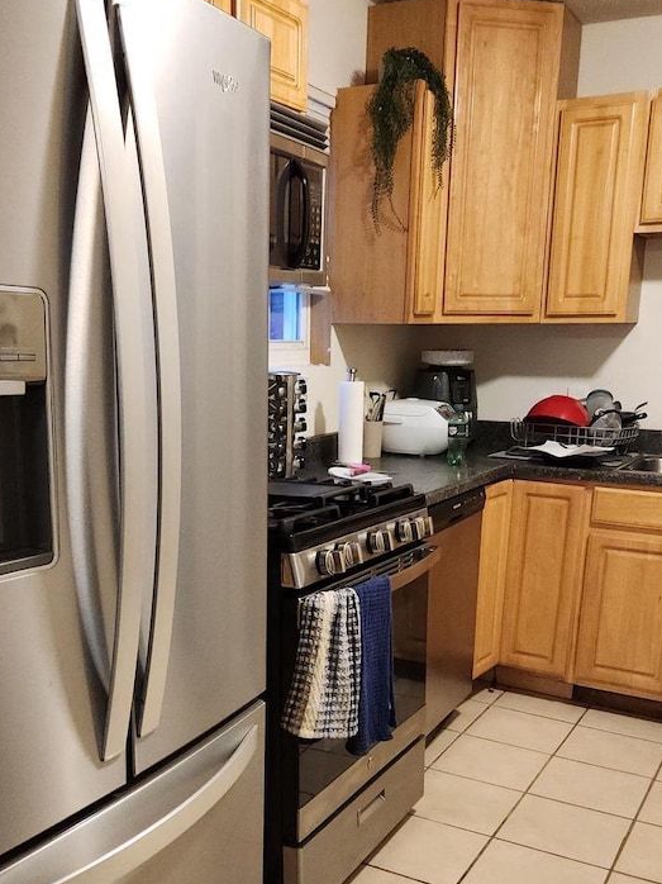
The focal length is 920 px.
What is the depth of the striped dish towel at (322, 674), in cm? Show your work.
Opposite edges: (327, 590), (319, 741)
True size ≈ 32.4 cm
Apparent size = √((327 − 319)² + (741 − 590)²) = 151 px
Depth = focal length × true size ÷ apparent size = 920 × 32.4 ÷ 151 = 197.4 cm
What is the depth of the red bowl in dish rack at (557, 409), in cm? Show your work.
Opposite edges: (527, 412), (591, 419)
True size ≈ 25.5 cm
Apparent size = √((591 − 527)² + (419 − 412)²) = 64 px
Depth = focal length × true size ÷ apparent size = 920 × 25.5 ÷ 64 = 366.6 cm
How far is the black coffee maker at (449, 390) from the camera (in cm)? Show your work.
Opposite edges: (469, 350), (469, 438)
True size ≈ 36.1 cm
Apparent size = 438 − 350 = 88 px
Depth = focal length × true size ÷ apparent size = 920 × 36.1 ÷ 88 = 377.4 cm
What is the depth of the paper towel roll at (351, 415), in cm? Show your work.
Opposite edges: (351, 376), (351, 467)
True size ≈ 30.6 cm
Apparent size = 467 − 376 = 91 px
Depth = focal length × true size ÷ apparent size = 920 × 30.6 ÷ 91 = 309.4 cm
